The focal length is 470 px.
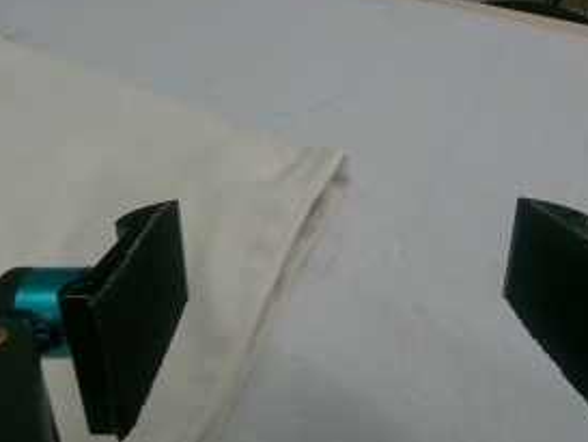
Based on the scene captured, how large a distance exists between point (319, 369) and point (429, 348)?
0.128ft

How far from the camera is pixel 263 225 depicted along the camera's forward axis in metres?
0.20

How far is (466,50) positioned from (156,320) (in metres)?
0.30

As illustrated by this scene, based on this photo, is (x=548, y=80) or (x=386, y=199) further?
(x=548, y=80)

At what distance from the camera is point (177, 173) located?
0.721ft

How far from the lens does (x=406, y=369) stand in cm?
15.3

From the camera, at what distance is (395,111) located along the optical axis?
0.26 meters

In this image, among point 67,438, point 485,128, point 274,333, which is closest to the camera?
point 67,438

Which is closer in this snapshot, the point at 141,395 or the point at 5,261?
the point at 141,395

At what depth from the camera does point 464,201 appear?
0.21m

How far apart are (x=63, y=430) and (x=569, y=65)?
1.126ft

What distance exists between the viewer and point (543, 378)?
151 millimetres

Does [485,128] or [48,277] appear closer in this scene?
[48,277]

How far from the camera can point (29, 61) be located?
0.959 feet

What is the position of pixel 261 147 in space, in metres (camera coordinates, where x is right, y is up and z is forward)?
(-0.016, 0.037, 0.236)

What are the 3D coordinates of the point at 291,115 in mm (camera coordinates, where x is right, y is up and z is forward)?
(-1, 58, 258)

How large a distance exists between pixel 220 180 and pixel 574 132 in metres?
0.19

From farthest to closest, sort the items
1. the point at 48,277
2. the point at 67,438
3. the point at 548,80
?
the point at 548,80 → the point at 67,438 → the point at 48,277

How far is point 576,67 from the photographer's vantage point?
30.3cm

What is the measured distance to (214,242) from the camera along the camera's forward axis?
19.0cm

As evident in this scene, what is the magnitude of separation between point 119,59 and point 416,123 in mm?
188

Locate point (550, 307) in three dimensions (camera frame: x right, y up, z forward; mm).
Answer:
(51, -17, 92)

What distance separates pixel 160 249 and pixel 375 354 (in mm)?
92
